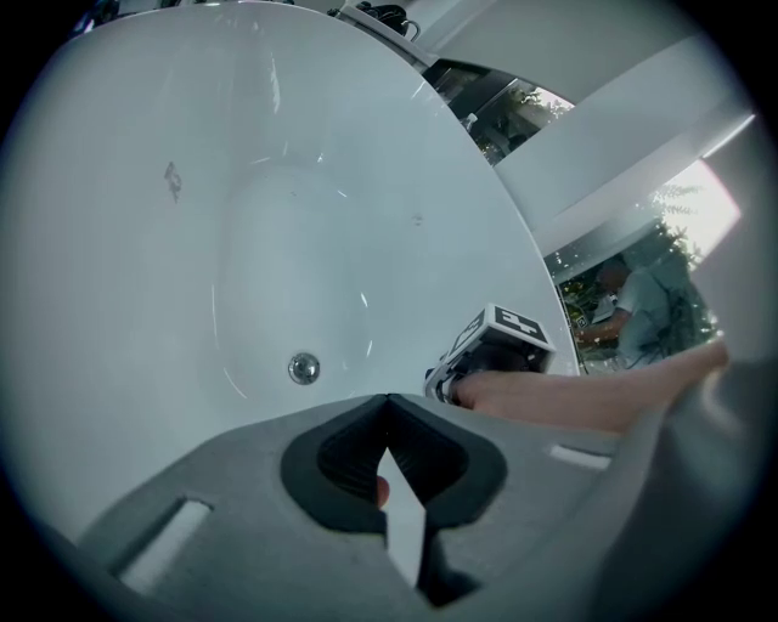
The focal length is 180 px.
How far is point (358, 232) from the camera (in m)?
0.56
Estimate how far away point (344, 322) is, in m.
0.46
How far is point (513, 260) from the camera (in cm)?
28.7
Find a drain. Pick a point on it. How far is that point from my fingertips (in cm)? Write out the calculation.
Where the fingertips would meet: at (401, 394), depth ≈ 11.0 cm
Drain: at (304, 366), depth ≈ 37.8 cm
Forward = object depth − fingertip depth = 37.8 − 11.0 = 26.8 cm
Right of the fingertips ≈ -19.4 cm
Down from the fingertips ≈ 7.2 cm
Total distance = √(forward² + right² + down²) = √(26.8² + (-19.4)² + 7.2²) = 33.9 cm
